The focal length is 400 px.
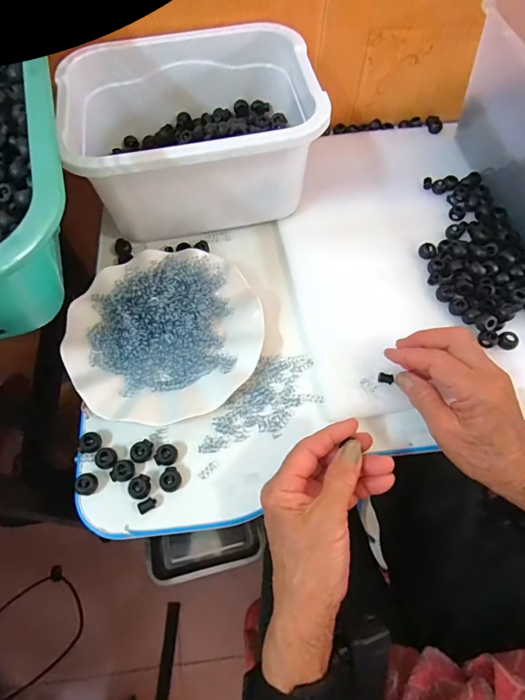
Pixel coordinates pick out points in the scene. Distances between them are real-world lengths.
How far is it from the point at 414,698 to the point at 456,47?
0.674 m

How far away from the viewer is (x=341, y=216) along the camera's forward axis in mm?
481

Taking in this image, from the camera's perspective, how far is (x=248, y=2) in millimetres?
443

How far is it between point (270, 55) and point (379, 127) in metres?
0.195

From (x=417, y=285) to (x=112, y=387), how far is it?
1.067ft

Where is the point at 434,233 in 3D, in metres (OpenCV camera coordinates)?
(0.196, -0.133, 0.460)

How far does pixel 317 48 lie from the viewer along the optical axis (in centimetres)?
47.0

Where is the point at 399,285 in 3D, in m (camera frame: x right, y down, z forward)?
(0.148, -0.070, 0.435)

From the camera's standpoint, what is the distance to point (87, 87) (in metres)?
0.420

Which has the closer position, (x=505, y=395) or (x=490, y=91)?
(x=505, y=395)

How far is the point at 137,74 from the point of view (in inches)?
17.48

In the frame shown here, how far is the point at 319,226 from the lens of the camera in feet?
1.552

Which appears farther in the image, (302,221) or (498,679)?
(302,221)

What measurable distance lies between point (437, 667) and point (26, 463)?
471 mm

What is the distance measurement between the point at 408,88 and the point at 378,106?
0.041 m

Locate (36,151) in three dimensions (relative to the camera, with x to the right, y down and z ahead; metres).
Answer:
(-0.132, -0.116, 0.236)

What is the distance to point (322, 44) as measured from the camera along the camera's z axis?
1.528 ft

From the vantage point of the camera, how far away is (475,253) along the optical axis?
42.6cm

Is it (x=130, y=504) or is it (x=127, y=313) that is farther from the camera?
(x=127, y=313)

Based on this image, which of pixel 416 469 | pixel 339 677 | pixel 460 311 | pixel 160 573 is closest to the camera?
pixel 339 677

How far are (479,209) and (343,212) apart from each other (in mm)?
156

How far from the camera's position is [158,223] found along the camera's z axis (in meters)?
0.428

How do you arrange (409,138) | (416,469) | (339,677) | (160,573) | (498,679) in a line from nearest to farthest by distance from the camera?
(339,677), (498,679), (416,469), (409,138), (160,573)
